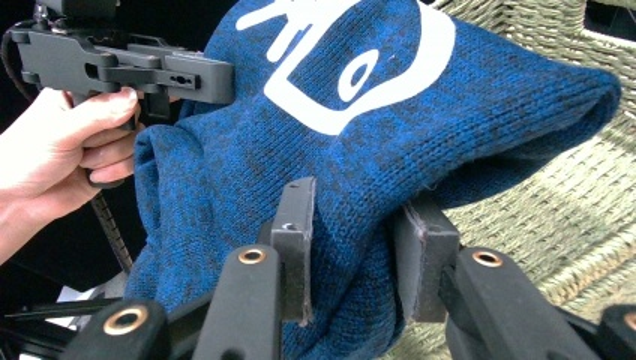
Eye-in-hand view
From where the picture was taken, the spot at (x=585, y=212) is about 10.0 in away.
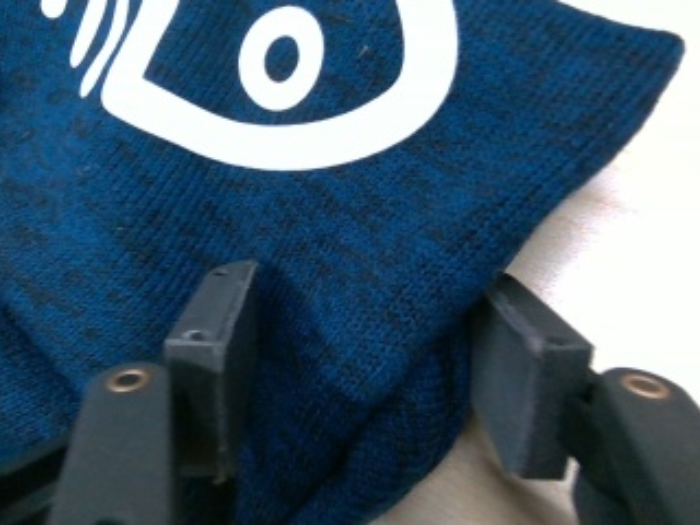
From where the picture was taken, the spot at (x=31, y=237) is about 5.0 in away.
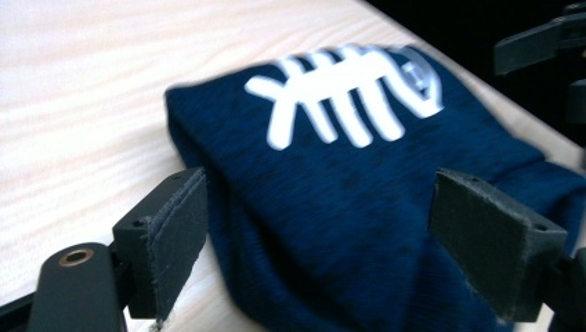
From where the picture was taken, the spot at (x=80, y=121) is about 6.5 in away.
